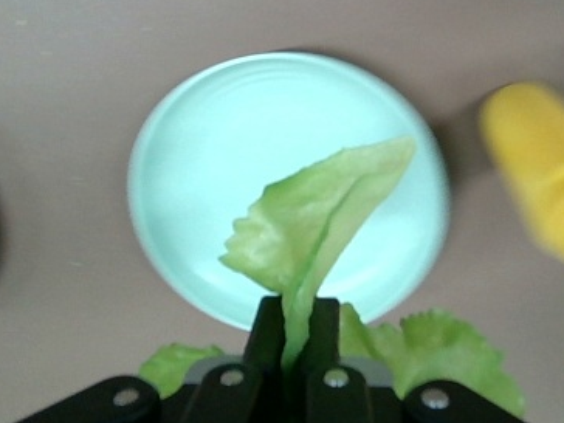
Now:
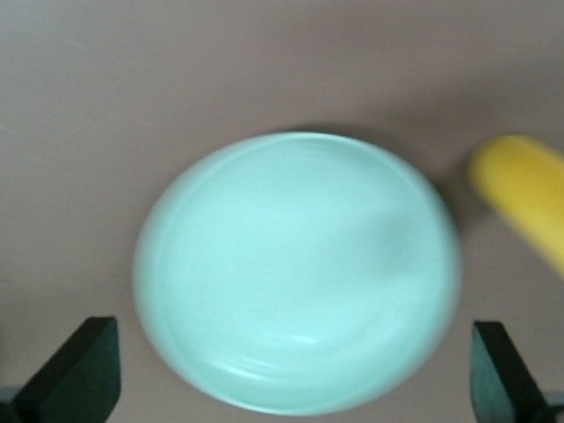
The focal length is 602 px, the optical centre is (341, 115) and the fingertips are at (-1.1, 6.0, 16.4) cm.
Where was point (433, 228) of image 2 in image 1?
[426, 172]
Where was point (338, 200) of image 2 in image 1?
[331, 127]
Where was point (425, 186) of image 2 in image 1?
[421, 126]
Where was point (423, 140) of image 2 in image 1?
[436, 79]
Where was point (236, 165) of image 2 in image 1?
[232, 79]
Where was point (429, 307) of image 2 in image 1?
[414, 254]
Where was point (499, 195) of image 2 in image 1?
[497, 145]
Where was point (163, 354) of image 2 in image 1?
[150, 255]
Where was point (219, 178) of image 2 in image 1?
[215, 91]
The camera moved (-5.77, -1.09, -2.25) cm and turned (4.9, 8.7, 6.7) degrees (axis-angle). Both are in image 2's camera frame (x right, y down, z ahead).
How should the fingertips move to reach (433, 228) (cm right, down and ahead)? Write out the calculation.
Same point in image 1: (426, 172)
Lens distortion: small
With the camera's turn undone = (426, 172) rotated by (-4.9, -8.7, -6.7) degrees = (344, 219)
Disparity in x = 344 - 433 = -89 px
Pixels from centre = 344 - 341 = 3 px
Depth = (focal length × move right - pixels from centre × move ahead) / disparity = (602 × (-5.77) - 3 × (-2.25)) / (-89) = (-3473.54 - (-6.75)) / (-89) = -3466.79 / (-89) = 39.0 cm
Right of the camera = (x - centre x) × depth / focal length = (433 - 341) × 39.0 / 602 = 6.0 cm
Down from the camera = (y - centre y) × depth / focal length = (228 - 115) × 39.0 / 602 = 7.3 cm
Offset = (right, down, depth) - fingertips = (6.0, 7.3, 39.0) - (-1.1, 6.0, 16.4) = (7.1, 1.3, 22.6) cm
If I closed now, would that point be between the fingertips? no
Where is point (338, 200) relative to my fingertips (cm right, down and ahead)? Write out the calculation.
Same point in image 1: (331, 127)
Lens distortion: small
With the camera's turn undone = (331, 127) rotated by (-4.9, -8.7, -6.7) degrees = (243, 186)
Disparity in x = 243 - 338 = -95 px
Pixels from centre = 243 - 341 = -98 px
Depth = (focal length × move right - pixels from centre × move ahead) / disparity = (602 × (-5.77) - (-98) × (-2.25)) / (-95) = (-3473.54 - 220.5) / (-95) = -3694.04 / (-95) = 38.9 cm
Right of the camera = (x - centre x) × depth / focal length = (338 - 341) × 38.9 / 602 = -0.2 cm
Down from the camera = (y - centre y) × depth / focal length = (200 - 115) × 38.9 / 602 = 5.5 cm
Offset = (right, down, depth) - fingertips = (-0.2, 5.5, 38.9) - (-1.1, 6.0, 16.4) = (0.9, -0.5, 22.5) cm
If I closed now, would that point be between the fingertips? no
